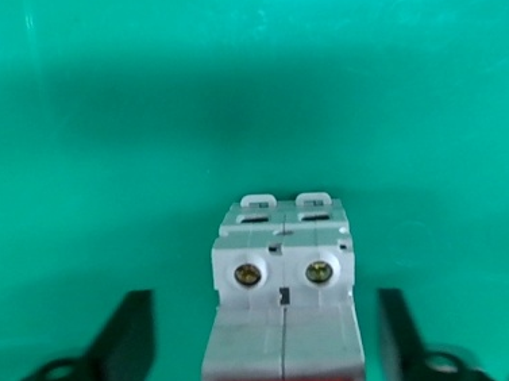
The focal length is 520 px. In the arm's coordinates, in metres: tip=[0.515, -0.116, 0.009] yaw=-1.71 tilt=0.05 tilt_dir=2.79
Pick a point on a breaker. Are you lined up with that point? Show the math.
Breaker: at (282, 334)
Going straight down, the gripper lands at: (266, 293)
Error right in the picture ≈ 0.008 m
Error up in the picture ≈ 0.017 m, ignoring height (the point only appears below the landing spot because of the viewpoint)
Picture right, in the arm's axes = (cos(yaw), sin(yaw)) = (cos(-1.71), sin(-1.71)) = (-0.139, -0.990)
Picture up, in the arm's axes = (-sin(yaw), cos(yaw)) = (0.990, -0.139)
Move = error right · picture right + error up · picture up = 0.008 · (-0.139, -0.990) + 0.017 · (0.990, -0.139) = (0.016, -0.010) m
Goal = tip + move = (0.515, -0.116) + (0.016, -0.010) = (0.531, -0.126) m
Length of the move = √(0.016² + (-0.010)²) = 0.019 m
Lined up (within 0.02 m)? 0.019 < 0.02, so yes
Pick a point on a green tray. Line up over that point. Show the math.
Green tray: at (431, 64)
Going straight down, the gripper lands at: (266, 293)
Error right in the picture ≈ 0.053 m
Error up in the picture ≈ 0.075 m
Picture right, in the arm's axes = (cos(yaw), sin(yaw)) = (cos(-1.71), sin(-1.71)) = (-0.139, -0.990)
Picture up, in the arm's axes = (-sin(yaw), cos(yaw)) = (0.990, -0.139)
Move = error right · picture right + error up · picture up = 0.053 · (-0.139, -0.990) + 0.075 · (0.990, -0.139) = (0.067, -0.063) m
Goal = tip + move = (0.515, -0.116) + (0.067, -0.063) = (0.582, -0.179) m
Length of the move = √(0.067² + (-0.063)²) = 0.092 m
Lined up already (within 0.02 m)? 0.092 ≥ 0.02, so no
